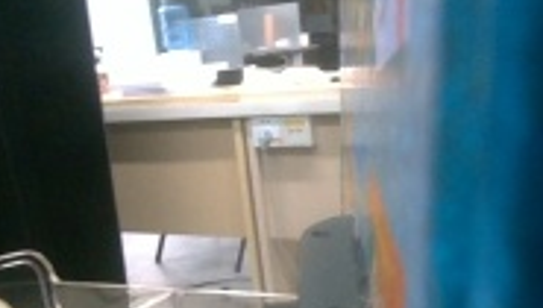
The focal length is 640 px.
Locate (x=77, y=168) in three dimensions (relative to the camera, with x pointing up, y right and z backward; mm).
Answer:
(-39, -448, -1534)

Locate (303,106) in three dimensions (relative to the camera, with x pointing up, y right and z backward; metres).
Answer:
(0.103, 0.076, -1.463)

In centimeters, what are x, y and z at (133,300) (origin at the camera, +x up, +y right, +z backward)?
(-7.0, -6.5, -30.3)

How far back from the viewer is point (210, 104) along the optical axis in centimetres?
157.6

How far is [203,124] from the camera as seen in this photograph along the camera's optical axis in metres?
1.60

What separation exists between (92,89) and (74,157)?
0.16 metres

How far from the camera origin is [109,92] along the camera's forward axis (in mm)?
1788

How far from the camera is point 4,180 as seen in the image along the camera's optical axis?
1425 mm

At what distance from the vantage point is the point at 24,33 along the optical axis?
1484 millimetres

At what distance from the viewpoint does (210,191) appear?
1630mm

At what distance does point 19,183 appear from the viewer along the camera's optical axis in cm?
144.3

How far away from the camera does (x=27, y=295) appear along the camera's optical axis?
0.33 m

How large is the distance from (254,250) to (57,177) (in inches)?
19.34

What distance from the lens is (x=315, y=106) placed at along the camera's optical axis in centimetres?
144.8
